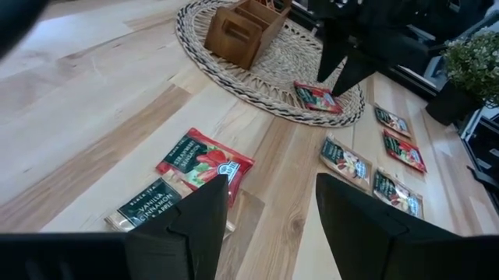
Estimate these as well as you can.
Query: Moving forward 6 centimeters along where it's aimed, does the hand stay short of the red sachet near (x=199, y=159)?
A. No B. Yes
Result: B
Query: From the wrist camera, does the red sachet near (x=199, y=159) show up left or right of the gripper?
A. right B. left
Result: B
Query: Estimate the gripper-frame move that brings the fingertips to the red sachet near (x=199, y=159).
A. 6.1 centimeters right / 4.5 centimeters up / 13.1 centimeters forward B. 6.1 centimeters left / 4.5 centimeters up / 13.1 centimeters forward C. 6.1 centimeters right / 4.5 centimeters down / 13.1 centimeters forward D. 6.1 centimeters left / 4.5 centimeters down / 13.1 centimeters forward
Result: D
